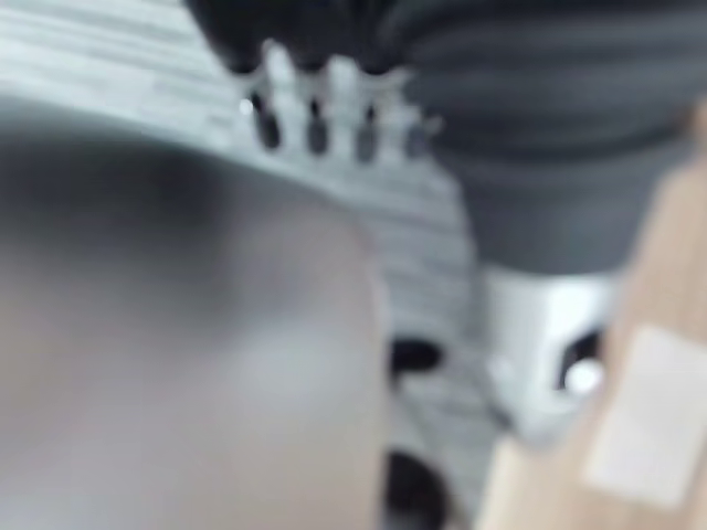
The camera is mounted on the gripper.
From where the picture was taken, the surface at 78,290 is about 0.07 m away.
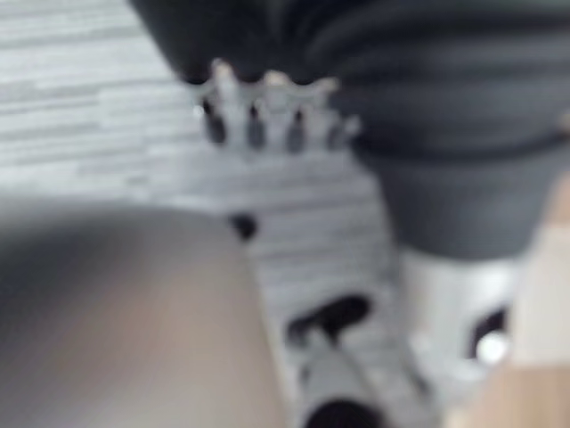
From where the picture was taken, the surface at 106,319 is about 0.07 m away.
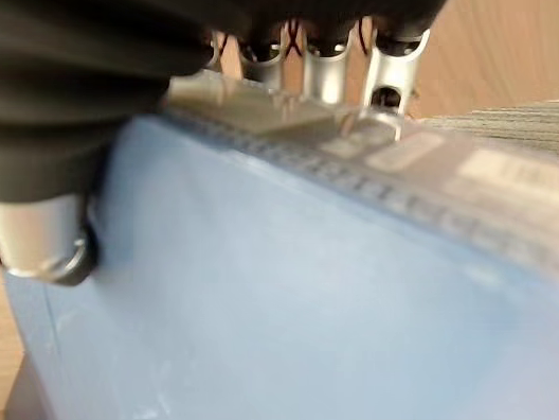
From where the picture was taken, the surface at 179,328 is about 0.08 m away.
